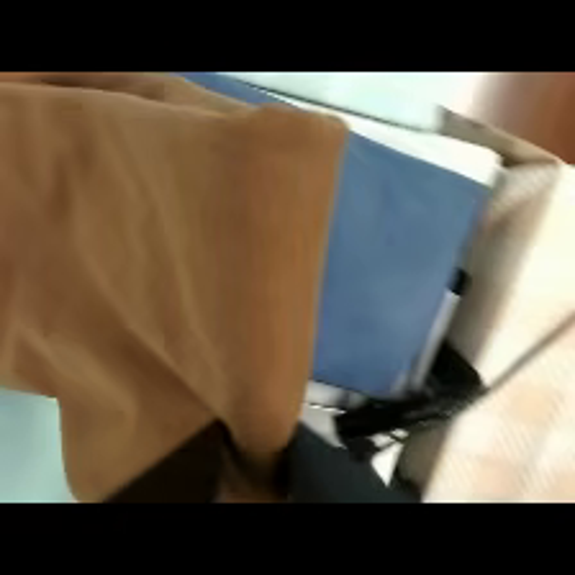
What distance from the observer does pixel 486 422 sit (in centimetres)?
48.4

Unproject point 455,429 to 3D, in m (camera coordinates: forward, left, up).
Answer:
(0.484, -0.169, -0.091)

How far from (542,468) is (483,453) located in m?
0.055

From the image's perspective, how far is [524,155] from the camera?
1.434ft

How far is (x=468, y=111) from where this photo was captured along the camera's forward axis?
431mm

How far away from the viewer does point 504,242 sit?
17.75 inches

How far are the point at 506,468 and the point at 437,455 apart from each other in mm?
61

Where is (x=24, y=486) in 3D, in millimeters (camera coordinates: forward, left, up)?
(470, 180, -133)

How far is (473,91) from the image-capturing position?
42.7 centimetres

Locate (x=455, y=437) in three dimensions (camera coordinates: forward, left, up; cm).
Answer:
(48.6, -17.0, -9.8)

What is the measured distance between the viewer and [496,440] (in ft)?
1.607

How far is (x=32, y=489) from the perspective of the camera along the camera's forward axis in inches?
18.56

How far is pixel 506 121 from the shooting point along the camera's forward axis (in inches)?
17.13

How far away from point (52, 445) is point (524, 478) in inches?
15.45

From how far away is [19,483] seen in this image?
46.9cm
